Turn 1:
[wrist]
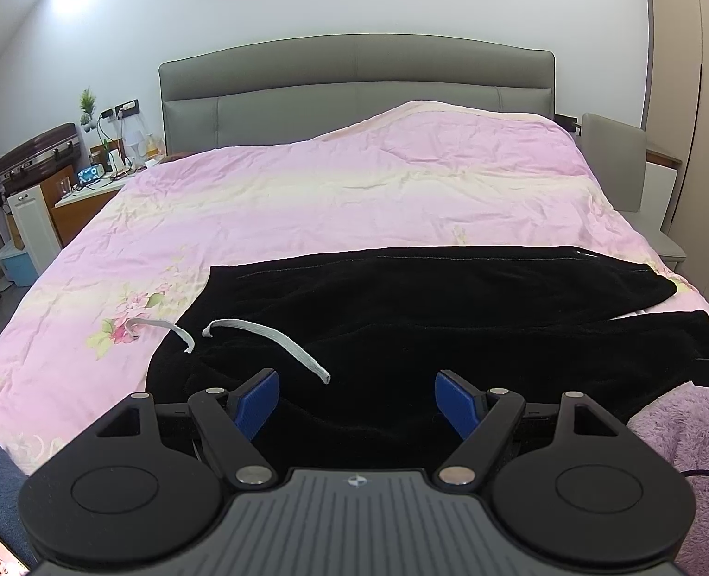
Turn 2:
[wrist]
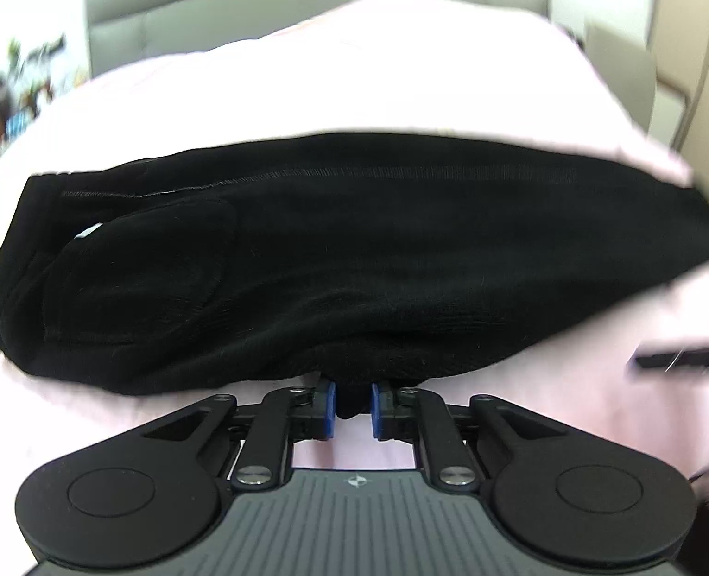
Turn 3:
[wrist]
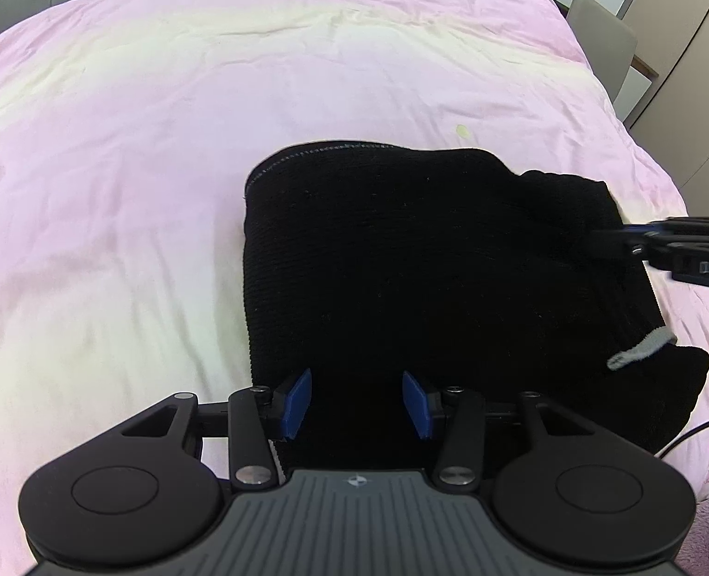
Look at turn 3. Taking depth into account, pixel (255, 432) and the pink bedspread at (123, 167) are 0.263m apart.
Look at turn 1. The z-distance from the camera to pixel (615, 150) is 1.115m.
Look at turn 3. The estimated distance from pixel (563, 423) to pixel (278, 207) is 0.146m.
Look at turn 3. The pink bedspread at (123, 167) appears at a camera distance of 0.227m.
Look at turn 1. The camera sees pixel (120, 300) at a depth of 0.564m.
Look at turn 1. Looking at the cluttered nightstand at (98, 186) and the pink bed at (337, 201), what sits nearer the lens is the pink bed.
